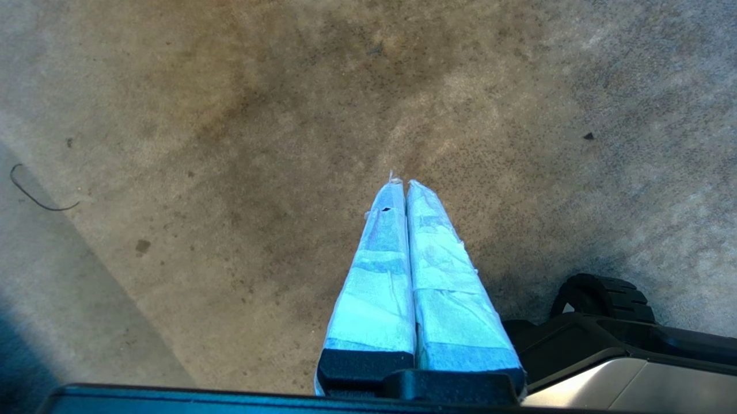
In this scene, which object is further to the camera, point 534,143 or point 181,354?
point 181,354

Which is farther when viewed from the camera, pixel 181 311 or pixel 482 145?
pixel 181 311

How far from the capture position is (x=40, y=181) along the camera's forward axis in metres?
0.54

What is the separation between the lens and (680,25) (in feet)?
1.58

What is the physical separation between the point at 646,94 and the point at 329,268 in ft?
1.64

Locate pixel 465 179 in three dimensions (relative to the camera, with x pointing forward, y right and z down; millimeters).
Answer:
(532, 137, -46)

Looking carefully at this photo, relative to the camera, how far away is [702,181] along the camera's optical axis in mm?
529

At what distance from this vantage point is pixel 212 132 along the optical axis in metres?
0.52

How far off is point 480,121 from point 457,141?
0.135ft

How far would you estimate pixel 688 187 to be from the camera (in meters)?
0.53

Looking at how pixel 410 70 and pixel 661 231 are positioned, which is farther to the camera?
pixel 661 231

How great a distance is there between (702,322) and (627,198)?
24.5 centimetres

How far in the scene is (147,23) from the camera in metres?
0.49

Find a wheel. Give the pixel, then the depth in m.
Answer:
(605, 296), 0.457 m

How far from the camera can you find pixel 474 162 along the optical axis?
1.728 feet

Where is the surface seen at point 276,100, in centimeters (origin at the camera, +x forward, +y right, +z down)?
(50.8, -12.3, -14.9)

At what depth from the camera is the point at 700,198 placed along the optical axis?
1.755 ft

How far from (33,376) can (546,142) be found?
2.885 ft
